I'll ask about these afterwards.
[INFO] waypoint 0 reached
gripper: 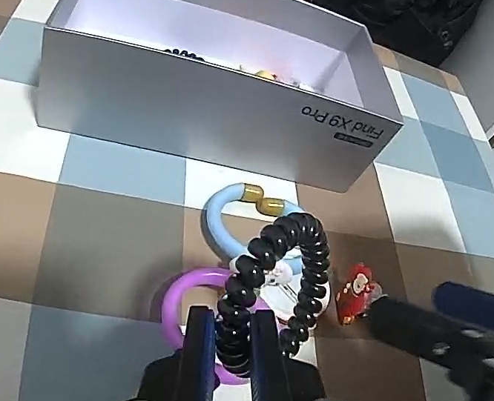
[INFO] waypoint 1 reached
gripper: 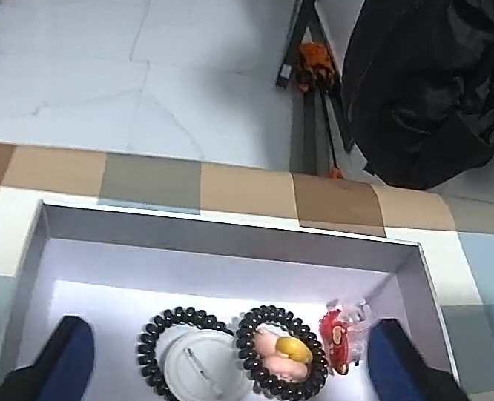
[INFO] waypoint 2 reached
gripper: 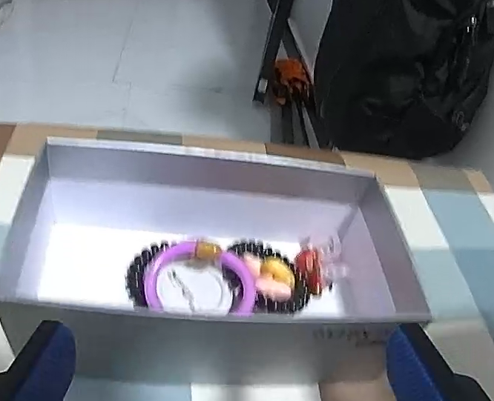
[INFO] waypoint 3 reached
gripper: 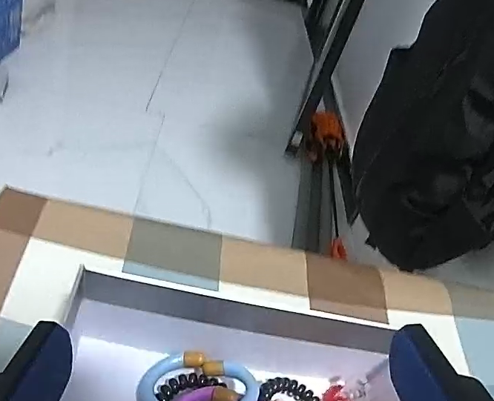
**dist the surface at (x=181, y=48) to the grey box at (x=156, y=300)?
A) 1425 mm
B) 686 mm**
A)

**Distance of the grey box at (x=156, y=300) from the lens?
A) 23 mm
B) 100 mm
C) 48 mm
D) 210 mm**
D)

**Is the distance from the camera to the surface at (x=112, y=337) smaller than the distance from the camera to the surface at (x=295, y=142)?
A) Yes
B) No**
A)

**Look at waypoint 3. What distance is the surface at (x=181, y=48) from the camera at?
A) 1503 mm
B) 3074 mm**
A)

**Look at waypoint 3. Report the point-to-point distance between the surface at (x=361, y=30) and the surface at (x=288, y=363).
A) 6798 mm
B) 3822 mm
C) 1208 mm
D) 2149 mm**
C)

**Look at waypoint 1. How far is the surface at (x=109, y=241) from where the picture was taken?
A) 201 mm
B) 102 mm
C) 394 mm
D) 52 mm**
A)

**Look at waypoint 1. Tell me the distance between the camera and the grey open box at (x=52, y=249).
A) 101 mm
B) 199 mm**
B)

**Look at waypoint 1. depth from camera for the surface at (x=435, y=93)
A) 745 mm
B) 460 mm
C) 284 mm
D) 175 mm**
B)

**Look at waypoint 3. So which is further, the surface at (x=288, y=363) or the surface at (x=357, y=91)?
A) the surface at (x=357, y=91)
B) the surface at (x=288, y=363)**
A)

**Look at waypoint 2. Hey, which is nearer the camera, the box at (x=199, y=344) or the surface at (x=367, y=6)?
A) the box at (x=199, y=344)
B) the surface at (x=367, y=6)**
A)

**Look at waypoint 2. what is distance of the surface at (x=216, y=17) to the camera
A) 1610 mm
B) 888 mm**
A)

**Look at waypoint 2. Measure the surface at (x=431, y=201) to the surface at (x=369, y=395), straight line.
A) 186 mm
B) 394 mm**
A)

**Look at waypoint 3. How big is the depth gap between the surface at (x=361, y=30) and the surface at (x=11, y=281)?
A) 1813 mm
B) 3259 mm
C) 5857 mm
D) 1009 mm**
D)

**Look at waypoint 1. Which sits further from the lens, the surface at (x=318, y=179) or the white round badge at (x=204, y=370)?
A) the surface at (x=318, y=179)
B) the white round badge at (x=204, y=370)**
A)

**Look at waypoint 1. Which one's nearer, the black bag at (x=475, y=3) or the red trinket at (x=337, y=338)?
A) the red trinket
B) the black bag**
A)

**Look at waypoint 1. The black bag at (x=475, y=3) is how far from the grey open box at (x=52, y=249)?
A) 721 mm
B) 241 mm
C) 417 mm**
C)

